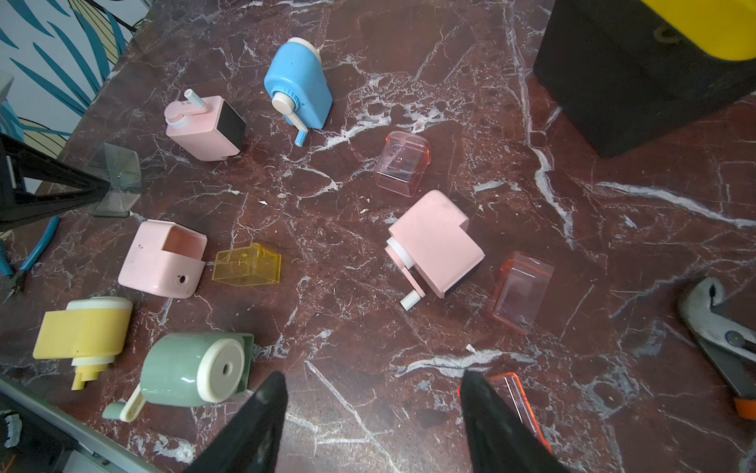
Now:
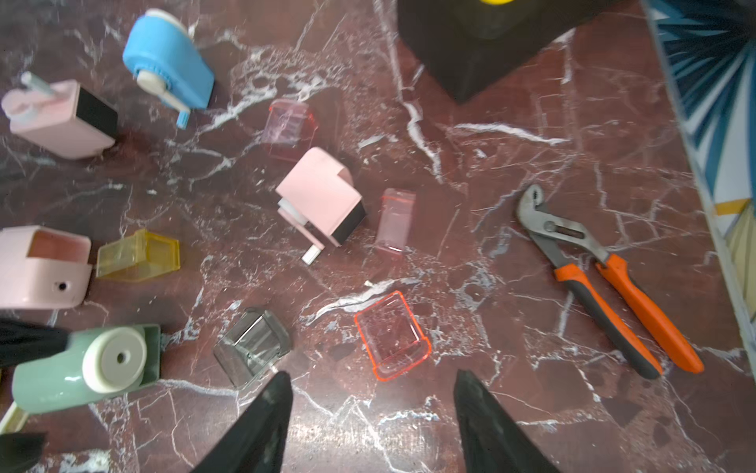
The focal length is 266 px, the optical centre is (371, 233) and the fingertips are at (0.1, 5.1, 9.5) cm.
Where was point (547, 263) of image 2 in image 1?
[722, 385]
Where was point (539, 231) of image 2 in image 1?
[716, 341]
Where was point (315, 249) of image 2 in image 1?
[416, 296]
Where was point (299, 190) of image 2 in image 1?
[416, 236]
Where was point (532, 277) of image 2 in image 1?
[695, 398]
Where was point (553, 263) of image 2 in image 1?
[734, 388]
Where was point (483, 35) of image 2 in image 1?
[686, 94]
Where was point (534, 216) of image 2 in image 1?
[710, 320]
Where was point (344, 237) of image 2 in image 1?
[451, 290]
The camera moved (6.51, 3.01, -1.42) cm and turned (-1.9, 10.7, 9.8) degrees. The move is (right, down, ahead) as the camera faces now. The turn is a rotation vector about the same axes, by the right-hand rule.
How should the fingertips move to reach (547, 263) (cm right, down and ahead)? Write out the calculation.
Match in image 1: (722, 385)
Lens distortion: small
With the camera's turn undone = (722, 385) rotated by (1.9, -10.7, -9.8) degrees = (623, 301)
Disparity in x = 623 - 547 = 76 px
Pixels from centre = 623 - 371 = 252 px
Depth = (focal length * move right - pixels from centre * move ahead) / disparity = (266 * 6.51 - 252 * (-1.42)) / 76 = (1731.66 - (-357.84)) / 76 = 2089.5 / 76 = 27.5 cm
Right of the camera = (x - centre x) * depth / focal length = (547 - 371) * 27.5 / 266 = 18.2 cm
Down from the camera = (y - centre y) * depth / focal length = (263 - 233) * 27.5 / 266 = 3.1 cm
From the fingertips = (right, down, depth) - fingertips = (18.2, 3.1, 27.5) - (0.1, 5.1, 9.5) = (18.1, -2.0, 18.0) cm
Between the fingers? no
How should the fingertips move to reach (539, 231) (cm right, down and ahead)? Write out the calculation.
Match in image 1: (716, 341)
Lens distortion: small
With the camera's turn undone = (716, 341) rotated by (1.9, -10.7, -9.8) degrees = (615, 267)
Disparity in x = 615 - 539 = 76 px
Pixels from centre = 615 - 371 = 244 px
Depth = (focal length * move right - pixels from centre * move ahead) / disparity = (266 * 6.51 - 244 * (-1.42)) / 76 = (1731.66 - (-346.48)) / 76 = 2078.14 / 76 = 27.3 cm
Right of the camera = (x - centre x) * depth / focal length = (539 - 371) * 27.3 / 266 = 17.2 cm
Down from the camera = (y - centre y) * depth / focal length = (231 - 233) * 27.3 / 266 = -0.2 cm
From the fingertips = (right, down, depth) - fingertips = (17.2, -0.2, 27.3) - (0.1, 5.1, 9.5) = (17.1, -5.3, 17.8) cm
Between the fingers? no
